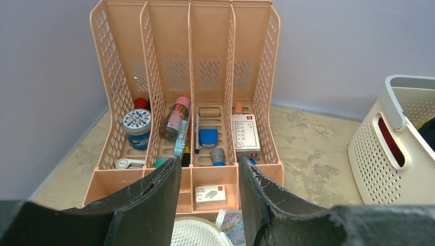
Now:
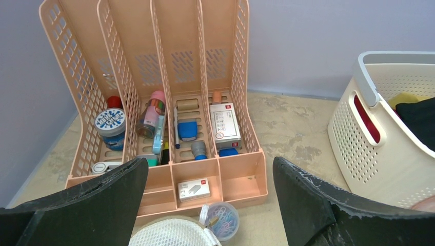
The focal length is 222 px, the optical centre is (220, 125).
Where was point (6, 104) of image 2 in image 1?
[47, 96]
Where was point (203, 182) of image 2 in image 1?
[220, 188]
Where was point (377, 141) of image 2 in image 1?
[401, 165]
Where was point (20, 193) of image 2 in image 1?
[48, 181]
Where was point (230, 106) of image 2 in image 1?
[251, 118]
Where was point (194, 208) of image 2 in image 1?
[209, 213]
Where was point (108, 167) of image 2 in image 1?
[130, 164]
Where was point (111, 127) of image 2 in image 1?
[137, 127]
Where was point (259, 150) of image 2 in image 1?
[278, 163]
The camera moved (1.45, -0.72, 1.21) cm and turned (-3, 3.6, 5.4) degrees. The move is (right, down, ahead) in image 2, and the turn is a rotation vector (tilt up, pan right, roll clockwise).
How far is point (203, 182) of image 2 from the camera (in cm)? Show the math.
Match in image 1: (220, 188)
Lens distortion: small
Corrected for the turn = (220, 188) rotated by (3, -3.6, -5.4) degrees = (211, 176)
Parallax in x = 211 − 203 = 8 px, too small to triangulate
Depth by eye ≈ 39.9 cm
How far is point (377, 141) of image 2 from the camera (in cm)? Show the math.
Match in image 1: (401, 165)
Lens distortion: small
Corrected for the turn = (401, 165) rotated by (3, -3.6, -5.4) degrees = (380, 136)
Parallax in y = 136 − 141 = -5 px, too small to triangulate
Depth by eye ≈ 35.1 cm
